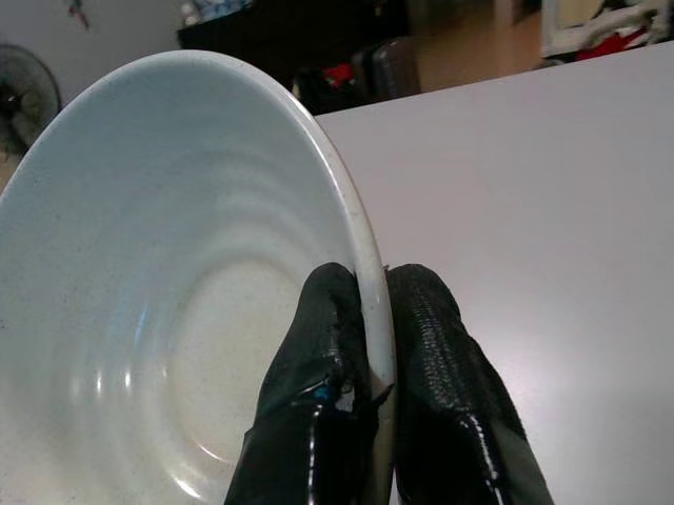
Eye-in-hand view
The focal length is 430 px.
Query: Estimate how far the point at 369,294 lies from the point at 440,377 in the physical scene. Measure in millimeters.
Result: 19 millimeters.
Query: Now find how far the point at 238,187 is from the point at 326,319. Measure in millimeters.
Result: 75 millimeters.
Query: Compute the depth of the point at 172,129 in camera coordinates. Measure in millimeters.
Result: 133 millimeters.
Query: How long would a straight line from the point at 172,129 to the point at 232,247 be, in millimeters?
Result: 41 millimeters.
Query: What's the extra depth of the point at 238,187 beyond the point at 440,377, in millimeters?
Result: 70 millimeters.
